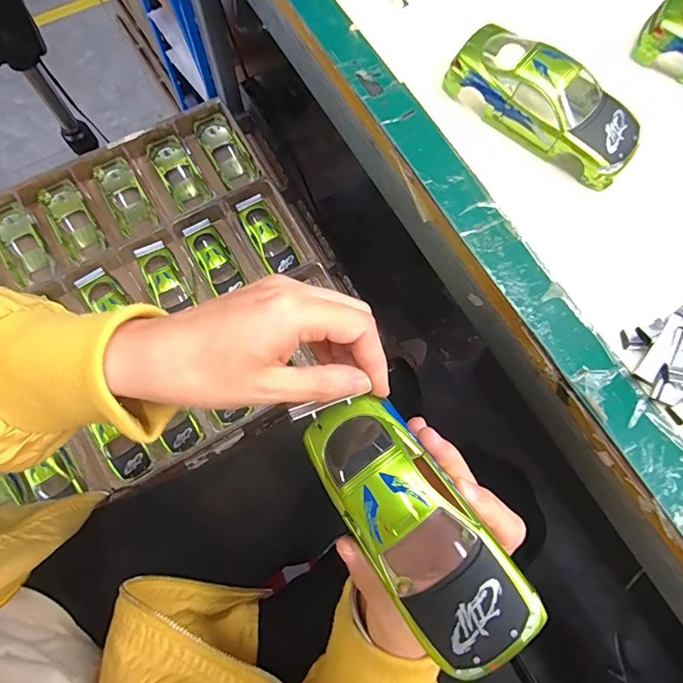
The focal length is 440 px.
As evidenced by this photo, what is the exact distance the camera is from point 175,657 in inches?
10.32

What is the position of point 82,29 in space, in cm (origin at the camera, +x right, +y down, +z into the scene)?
(-81.5, -98.5, 137.9)

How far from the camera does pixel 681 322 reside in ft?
0.785

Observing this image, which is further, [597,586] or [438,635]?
[597,586]

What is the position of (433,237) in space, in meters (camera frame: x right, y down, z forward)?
(0.064, -0.073, 0.306)

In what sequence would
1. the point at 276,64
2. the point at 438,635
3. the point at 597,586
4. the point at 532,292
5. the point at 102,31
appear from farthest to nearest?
the point at 102,31
the point at 597,586
the point at 276,64
the point at 532,292
the point at 438,635

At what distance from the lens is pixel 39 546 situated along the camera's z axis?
0.292 metres

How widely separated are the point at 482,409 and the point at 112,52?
150.5 cm

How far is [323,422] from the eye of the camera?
8.80 inches

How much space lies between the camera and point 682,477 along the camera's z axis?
0.748 feet

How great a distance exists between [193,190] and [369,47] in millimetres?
440

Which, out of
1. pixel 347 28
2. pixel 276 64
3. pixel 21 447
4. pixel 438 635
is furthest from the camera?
pixel 276 64

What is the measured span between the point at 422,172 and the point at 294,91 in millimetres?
656

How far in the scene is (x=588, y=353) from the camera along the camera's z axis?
24.8 cm

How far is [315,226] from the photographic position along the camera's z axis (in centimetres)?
71.2

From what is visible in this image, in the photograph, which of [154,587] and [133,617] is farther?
[154,587]

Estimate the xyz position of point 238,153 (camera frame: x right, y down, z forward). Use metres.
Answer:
(-0.163, -0.296, 0.688)

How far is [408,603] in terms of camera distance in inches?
7.24

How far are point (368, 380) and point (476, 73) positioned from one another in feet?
0.694

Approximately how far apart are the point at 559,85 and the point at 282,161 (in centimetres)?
63.4

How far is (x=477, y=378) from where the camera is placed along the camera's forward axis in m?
1.052

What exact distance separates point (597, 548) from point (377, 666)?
0.914 metres

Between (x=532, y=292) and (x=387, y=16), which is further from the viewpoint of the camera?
(x=387, y=16)
